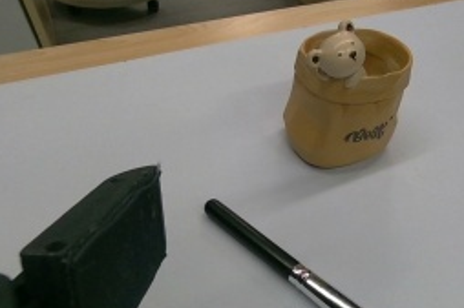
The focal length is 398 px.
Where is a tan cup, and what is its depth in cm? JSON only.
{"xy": [346, 102], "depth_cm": 25.3}
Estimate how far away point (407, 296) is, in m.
0.225
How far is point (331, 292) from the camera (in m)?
0.214
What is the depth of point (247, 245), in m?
0.237
